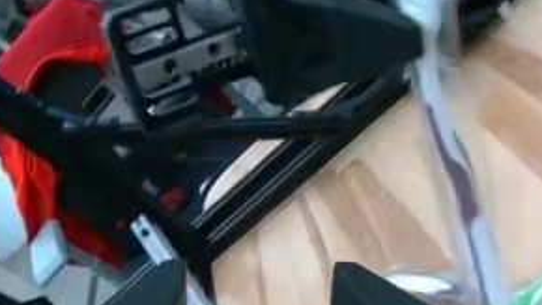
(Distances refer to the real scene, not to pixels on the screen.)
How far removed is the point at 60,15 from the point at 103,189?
1120 mm

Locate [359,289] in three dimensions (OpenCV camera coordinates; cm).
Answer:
(1.3, 2.1, 9.2)

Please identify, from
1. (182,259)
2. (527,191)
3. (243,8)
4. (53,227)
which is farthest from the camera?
(53,227)

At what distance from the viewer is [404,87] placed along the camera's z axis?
2.167 feet

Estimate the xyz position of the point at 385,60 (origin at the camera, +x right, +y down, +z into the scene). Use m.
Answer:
(0.038, -0.031, 0.216)

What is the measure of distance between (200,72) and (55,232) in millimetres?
1354

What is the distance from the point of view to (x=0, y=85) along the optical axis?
0.583 metres

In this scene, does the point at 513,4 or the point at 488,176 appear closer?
the point at 488,176

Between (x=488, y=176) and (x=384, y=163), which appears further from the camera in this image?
(x=384, y=163)

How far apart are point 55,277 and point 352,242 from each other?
99.4 cm

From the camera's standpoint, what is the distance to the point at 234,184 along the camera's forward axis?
764 millimetres

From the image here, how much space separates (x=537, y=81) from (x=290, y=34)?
36.2cm

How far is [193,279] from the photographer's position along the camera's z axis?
0.674 meters

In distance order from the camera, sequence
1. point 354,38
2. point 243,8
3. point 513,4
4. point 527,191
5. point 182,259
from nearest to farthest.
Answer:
point 354,38 → point 243,8 → point 527,191 → point 513,4 → point 182,259

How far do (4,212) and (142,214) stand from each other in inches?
168.37

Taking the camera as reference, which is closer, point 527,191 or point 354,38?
point 354,38

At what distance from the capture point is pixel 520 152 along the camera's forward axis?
50.1 centimetres

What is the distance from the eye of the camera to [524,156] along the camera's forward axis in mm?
497

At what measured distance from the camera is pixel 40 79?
5.240 ft

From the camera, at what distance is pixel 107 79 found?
1450 mm

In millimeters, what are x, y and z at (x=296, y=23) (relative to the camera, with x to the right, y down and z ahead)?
(9, -51, 246)

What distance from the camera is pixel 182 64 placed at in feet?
0.846

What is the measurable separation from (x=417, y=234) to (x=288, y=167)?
0.716ft
